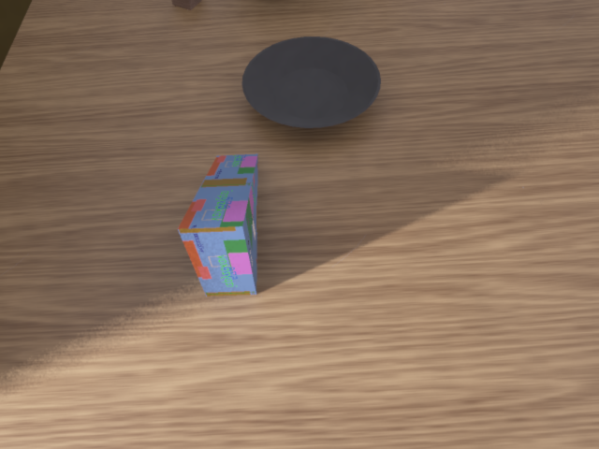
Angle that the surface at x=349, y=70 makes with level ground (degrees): 32
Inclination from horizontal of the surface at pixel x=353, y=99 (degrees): 30
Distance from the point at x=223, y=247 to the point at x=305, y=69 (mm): 290
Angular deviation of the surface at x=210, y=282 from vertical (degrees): 0
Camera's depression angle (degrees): 57
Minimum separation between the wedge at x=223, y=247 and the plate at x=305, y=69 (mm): 35
